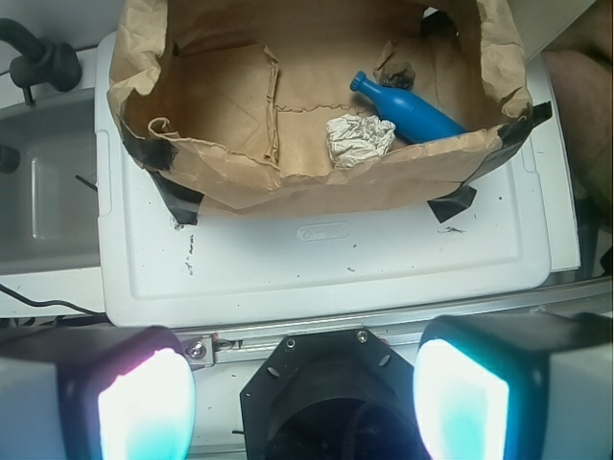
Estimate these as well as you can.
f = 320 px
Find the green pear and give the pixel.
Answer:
No green pear in view.
Point to the white paper, then give the depth in mm.
Answer:
(358, 140), 277 mm
Point to a metal rail.
Answer:
(402, 321)
